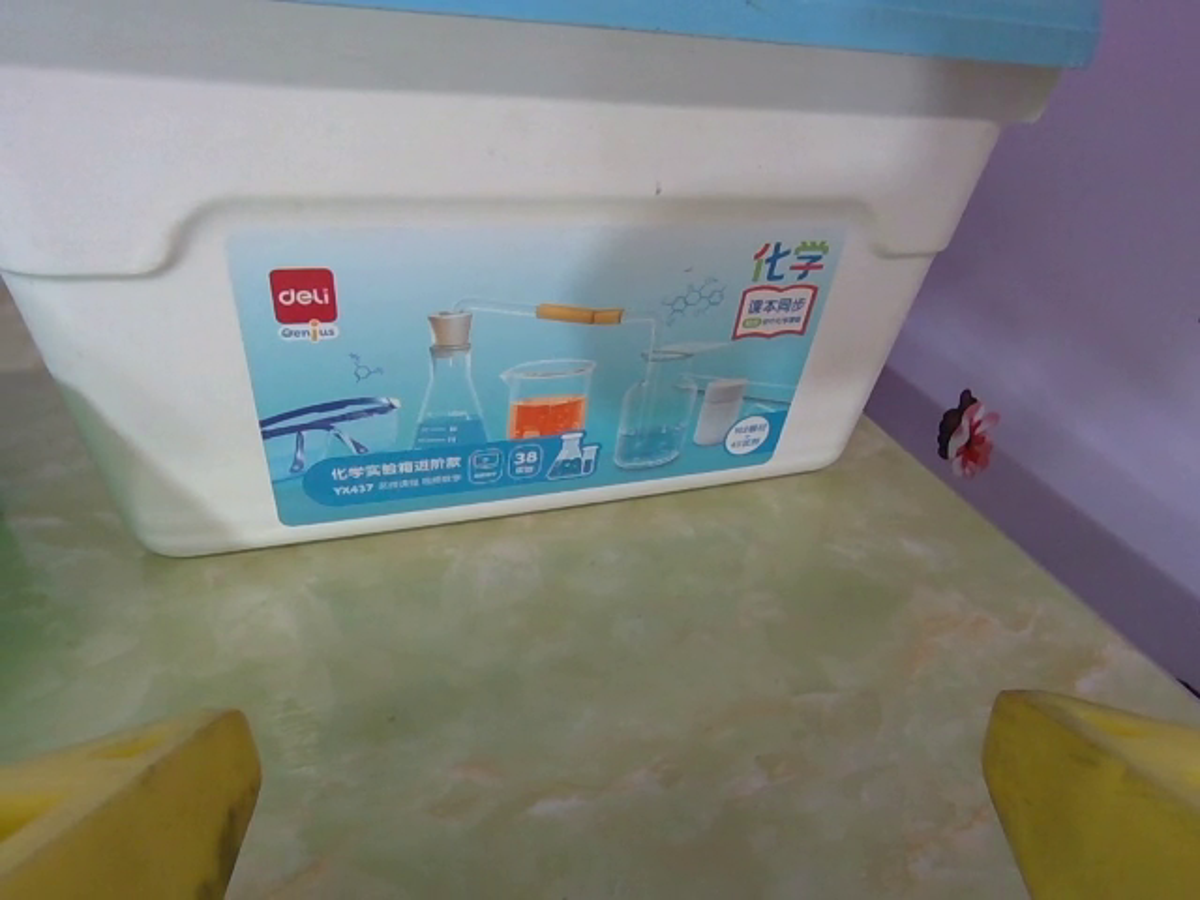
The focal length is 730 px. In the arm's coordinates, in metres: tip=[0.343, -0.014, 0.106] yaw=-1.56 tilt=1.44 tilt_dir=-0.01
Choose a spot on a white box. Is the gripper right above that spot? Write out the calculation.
White box: pixel (509, 284)
Going straight down, the gripper lands: below the picture
Offset right in the picture ~ -0.029 m
Offset up in the picture ~ 0.140 m
Picture right, in the arm's axes = (cos(yaw), sin(yaw)) = (cos(-1.56), sin(-1.56)) = (0.011, -1.000)
Picture up, in the arm's axes = (-sin(yaw), cos(yaw)) = (1.000, 0.011)
Move = offset right * picture right + offset up * picture up = -0.029 * (0.011, -1.000) + 0.140 * (1.000, 0.011) = (0.140, 0.031) m
Goal = tip + move = (0.343, -0.014) + (0.140, 0.031) = (0.483, 0.017) m
Length of the move = sqrt(0.140**2 + 0.031**2) = 0.143 m
Lined up (within 0.02 m)? 0.143 >= 0.02, so no
